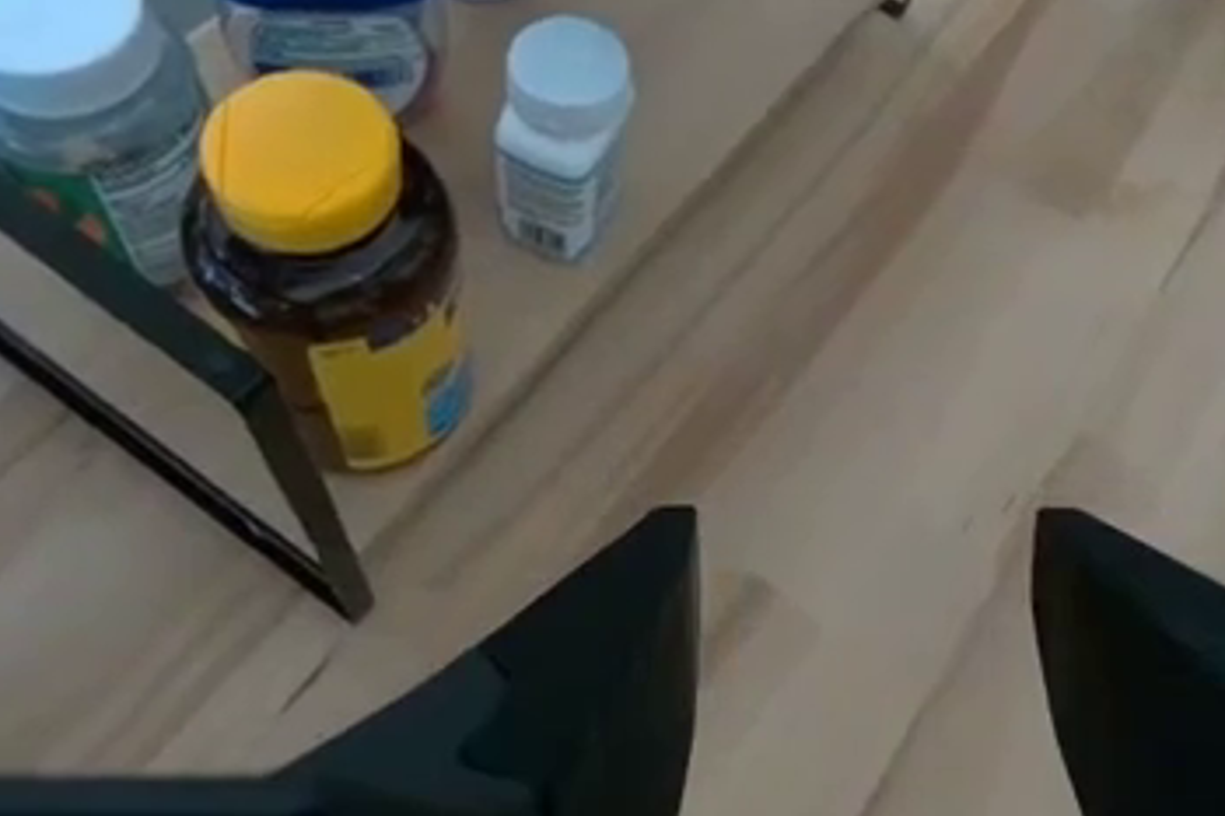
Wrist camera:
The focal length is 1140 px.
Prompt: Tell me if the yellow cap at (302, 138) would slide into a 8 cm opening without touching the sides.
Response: Yes.

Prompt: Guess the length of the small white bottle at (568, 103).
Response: 8.8 cm.

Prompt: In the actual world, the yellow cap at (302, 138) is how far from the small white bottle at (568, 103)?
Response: 10.5 cm.

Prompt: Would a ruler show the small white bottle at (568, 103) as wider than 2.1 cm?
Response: Yes.

